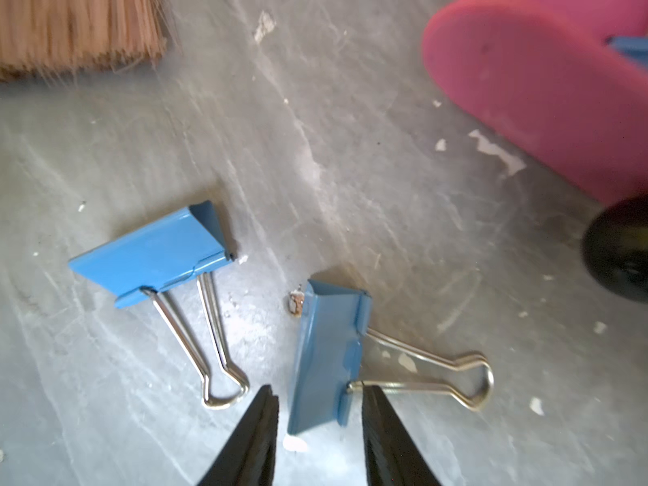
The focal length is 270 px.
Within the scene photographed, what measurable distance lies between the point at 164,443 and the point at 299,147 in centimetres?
13.8

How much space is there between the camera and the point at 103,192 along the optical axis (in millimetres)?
115

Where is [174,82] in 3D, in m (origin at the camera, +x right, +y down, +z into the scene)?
(-0.061, -0.061, 0.110)

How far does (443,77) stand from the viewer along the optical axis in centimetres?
9.6

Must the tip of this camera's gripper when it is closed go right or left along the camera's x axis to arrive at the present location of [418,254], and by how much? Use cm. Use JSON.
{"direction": "right", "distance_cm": 4.1}

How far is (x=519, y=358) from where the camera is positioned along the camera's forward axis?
11.4 centimetres

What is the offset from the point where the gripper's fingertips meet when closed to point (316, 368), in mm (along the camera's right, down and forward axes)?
(0, -8, 6)

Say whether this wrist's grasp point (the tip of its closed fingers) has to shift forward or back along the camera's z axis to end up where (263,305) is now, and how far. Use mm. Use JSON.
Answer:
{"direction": "forward", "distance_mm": 21}

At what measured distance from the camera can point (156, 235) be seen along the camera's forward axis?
9.9cm

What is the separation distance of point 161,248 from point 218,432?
0.267 ft

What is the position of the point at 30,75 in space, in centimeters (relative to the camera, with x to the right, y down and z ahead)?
(-12.3, -6.5, 11.1)

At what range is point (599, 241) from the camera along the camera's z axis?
89 mm

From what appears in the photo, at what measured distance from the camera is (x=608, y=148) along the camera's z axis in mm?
79

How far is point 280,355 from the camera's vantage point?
117mm

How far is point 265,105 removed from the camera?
10.9 centimetres

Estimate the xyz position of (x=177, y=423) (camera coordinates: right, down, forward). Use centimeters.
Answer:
(-6.7, 7.6, 12.2)

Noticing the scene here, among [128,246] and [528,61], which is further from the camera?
[128,246]

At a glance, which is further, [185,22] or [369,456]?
[185,22]

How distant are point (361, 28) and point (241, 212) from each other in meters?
0.081

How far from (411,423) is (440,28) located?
0.133 metres

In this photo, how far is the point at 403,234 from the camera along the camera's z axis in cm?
11.1

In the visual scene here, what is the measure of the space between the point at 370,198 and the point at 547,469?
0.129 metres

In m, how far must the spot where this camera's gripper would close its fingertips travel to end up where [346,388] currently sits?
0.020

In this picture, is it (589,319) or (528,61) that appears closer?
(528,61)

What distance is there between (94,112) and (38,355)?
0.107 metres
